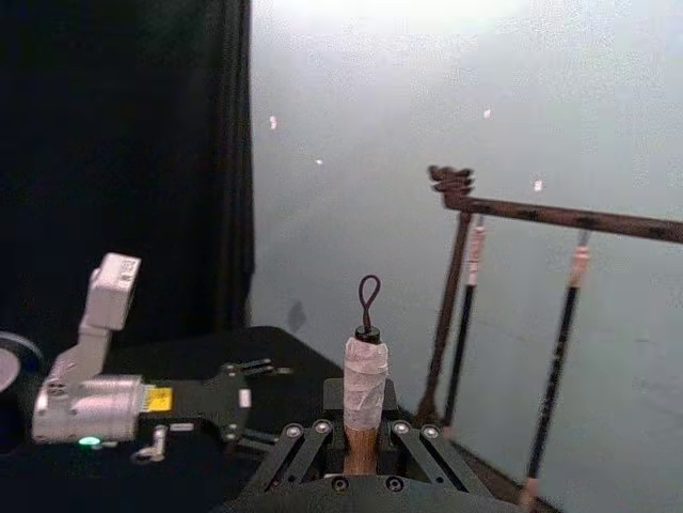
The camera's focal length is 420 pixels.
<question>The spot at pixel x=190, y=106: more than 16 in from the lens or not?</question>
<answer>yes</answer>
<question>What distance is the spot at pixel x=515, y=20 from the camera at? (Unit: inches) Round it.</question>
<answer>roughly 19 in</answer>
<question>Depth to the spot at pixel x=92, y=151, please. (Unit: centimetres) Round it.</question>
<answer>roughly 81 cm</answer>
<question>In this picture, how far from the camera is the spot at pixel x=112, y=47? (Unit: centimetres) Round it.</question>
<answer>roughly 81 cm</answer>
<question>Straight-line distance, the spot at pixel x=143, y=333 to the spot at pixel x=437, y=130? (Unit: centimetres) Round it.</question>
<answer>roughly 75 cm</answer>
